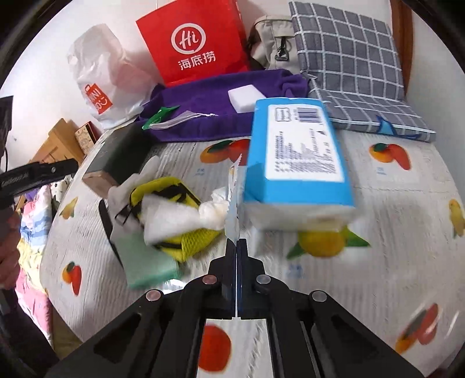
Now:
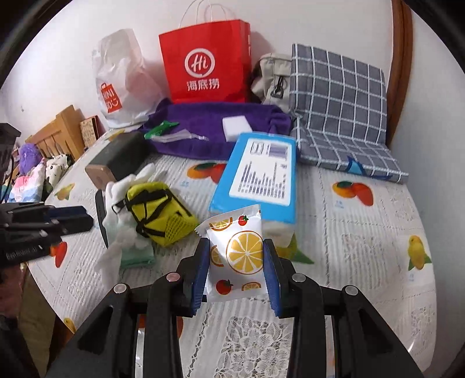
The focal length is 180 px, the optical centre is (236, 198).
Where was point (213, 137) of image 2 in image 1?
[222, 112]
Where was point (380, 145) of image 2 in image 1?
[401, 102]
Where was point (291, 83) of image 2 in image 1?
[297, 42]
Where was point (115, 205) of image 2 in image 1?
[120, 214]
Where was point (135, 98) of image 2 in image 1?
[124, 91]
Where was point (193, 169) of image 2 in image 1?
[207, 152]
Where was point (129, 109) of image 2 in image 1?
[121, 104]
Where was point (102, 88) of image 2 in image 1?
[87, 91]
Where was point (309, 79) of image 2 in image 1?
[316, 36]
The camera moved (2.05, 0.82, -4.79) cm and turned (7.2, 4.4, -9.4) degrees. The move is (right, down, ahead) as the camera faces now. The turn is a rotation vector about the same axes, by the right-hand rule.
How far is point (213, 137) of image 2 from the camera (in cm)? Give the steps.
Match in image 1: (222, 112)
Lens distortion: too large to triangulate
Depth by eye ≈ 37.1 cm
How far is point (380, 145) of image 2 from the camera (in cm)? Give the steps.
Match in image 1: (401, 102)
Lens distortion: too large to triangulate
Depth by eye ≈ 32.4 cm
